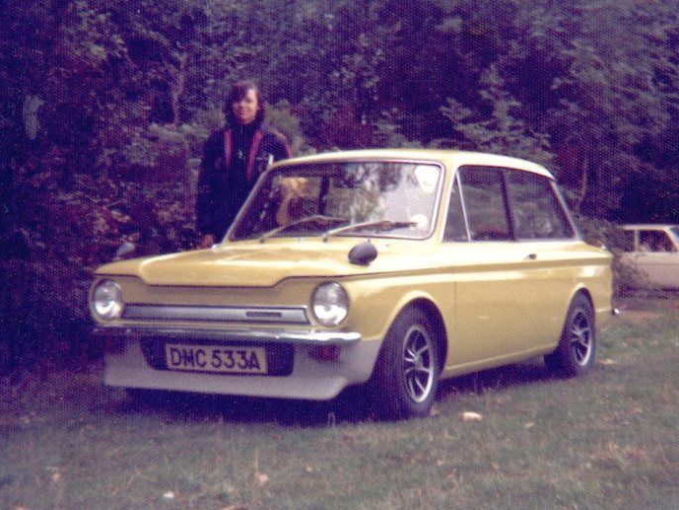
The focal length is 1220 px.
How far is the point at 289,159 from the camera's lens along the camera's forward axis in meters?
8.37

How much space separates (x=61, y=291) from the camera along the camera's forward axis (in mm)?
8766

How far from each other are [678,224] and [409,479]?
21.3 meters

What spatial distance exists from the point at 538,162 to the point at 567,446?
10.1 meters

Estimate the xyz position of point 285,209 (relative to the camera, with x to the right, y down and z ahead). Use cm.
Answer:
(-35, -30, 797)

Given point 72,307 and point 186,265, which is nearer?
point 186,265

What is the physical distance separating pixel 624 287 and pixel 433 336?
40.1ft

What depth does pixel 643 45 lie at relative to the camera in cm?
1786

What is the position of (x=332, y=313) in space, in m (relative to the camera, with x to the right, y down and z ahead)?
(-0.04, 0.31, 6.44)

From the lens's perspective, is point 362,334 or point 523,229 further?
point 523,229

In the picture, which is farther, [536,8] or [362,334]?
[536,8]

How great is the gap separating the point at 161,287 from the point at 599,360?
4806 mm

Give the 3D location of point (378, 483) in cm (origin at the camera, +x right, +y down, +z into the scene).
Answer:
(17, 98, 519)

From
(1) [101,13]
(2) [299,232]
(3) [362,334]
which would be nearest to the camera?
(3) [362,334]

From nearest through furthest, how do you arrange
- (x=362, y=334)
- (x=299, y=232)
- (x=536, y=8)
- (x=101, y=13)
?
(x=362, y=334), (x=299, y=232), (x=101, y=13), (x=536, y=8)

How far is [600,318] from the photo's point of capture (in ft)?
32.1

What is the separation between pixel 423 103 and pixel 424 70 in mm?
498

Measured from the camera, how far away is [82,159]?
9.08 m

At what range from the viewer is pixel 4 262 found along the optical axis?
27.9 ft

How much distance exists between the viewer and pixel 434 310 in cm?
717

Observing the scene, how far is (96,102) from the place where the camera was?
29.8 ft

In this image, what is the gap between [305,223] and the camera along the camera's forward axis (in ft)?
25.4

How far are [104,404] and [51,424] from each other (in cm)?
74
